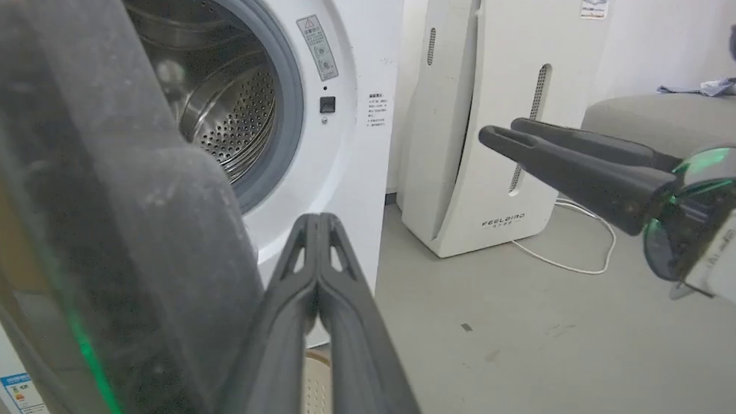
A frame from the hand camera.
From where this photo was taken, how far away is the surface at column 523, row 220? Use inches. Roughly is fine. 41
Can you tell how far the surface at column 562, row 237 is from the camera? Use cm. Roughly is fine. 114
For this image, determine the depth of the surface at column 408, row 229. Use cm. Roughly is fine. 111
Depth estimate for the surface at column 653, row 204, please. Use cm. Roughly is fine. 15
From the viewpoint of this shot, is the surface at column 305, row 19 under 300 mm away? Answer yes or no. No
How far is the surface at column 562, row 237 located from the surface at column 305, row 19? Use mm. 1008
